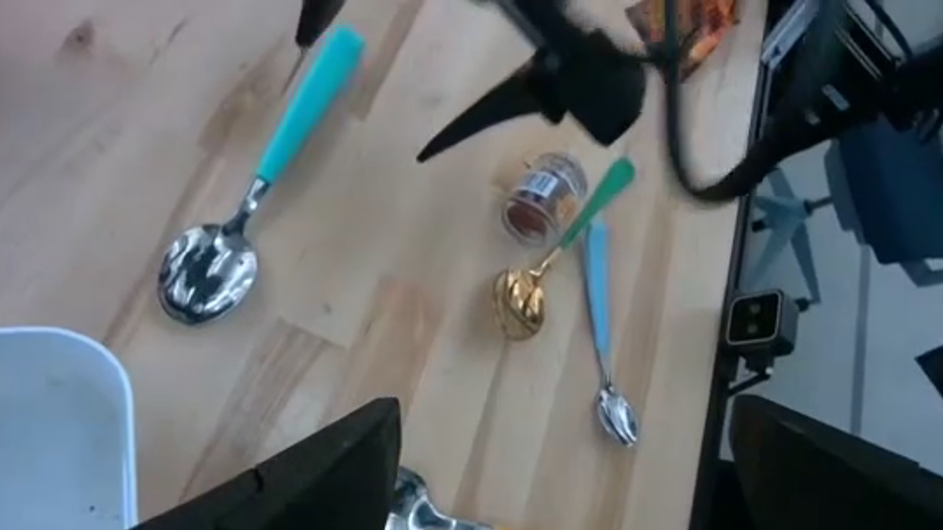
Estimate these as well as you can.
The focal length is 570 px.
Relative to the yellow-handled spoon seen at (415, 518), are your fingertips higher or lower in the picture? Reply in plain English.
In the picture, the fingertips appear higher than the yellow-handled spoon seen at (415, 518).

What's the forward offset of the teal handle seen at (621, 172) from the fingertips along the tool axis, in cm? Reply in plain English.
Projected onto the approach axis, the distance from the fingertips to the teal handle seen at (621, 172) comes to 35.3 centimetres.

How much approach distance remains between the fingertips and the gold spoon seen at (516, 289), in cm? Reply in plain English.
The remaining forward travel before the fingers are even with the gold spoon seen at (516, 289) is 23.1 centimetres.

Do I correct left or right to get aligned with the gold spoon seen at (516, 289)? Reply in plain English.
The side of the gripper that the gold spoon seen at (516, 289) is on is the left.

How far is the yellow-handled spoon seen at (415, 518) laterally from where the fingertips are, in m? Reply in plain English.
The lateral move that lines the hand up with the yellow-handled spoon seen at (415, 518) is 0.063 metres left.

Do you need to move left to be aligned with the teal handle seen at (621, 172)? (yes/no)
No

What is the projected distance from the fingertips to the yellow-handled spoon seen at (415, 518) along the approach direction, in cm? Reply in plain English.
Measured along the approach axis, the fingertips are short of the yellow-handled spoon seen at (415, 518) by 14.4 centimetres.

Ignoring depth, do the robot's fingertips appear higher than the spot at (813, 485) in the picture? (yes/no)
Yes.

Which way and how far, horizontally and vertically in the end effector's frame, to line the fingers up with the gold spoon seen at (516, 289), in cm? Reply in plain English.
The in-plane displacement from the gripper axis to the gold spoon seen at (516, 289) amounts to 1.0 centimetres left and 4.4 centimetres down.

